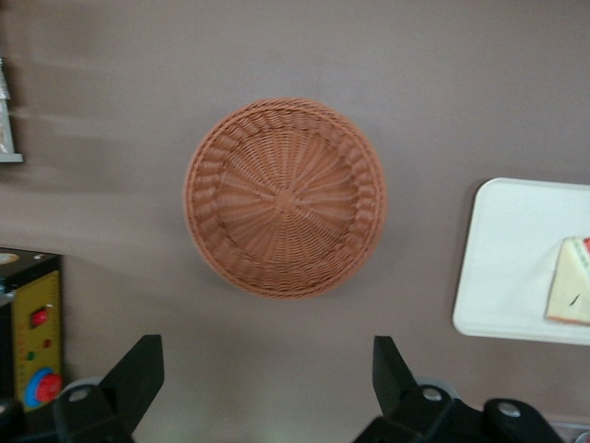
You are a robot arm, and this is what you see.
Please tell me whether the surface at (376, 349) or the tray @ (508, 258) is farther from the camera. The tray @ (508, 258).
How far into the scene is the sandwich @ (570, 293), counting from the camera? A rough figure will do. 558 millimetres.
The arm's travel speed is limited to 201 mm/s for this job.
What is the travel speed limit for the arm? 201 mm/s
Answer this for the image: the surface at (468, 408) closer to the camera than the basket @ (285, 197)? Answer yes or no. Yes.
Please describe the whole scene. A round wicker basket sits empty on a plain grey-brown surface, with a white tray holding a pale wedge-shaped item to its right. A black and yellow control box with red buttons is at the lower left, and the black gripper fingers show along the bottom edge.
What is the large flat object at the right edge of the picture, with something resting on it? It is a white tray with rounded corners.
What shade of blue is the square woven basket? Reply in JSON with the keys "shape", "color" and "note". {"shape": "round", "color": "reddish brown", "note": "The woven basket is neither square nor blue."}
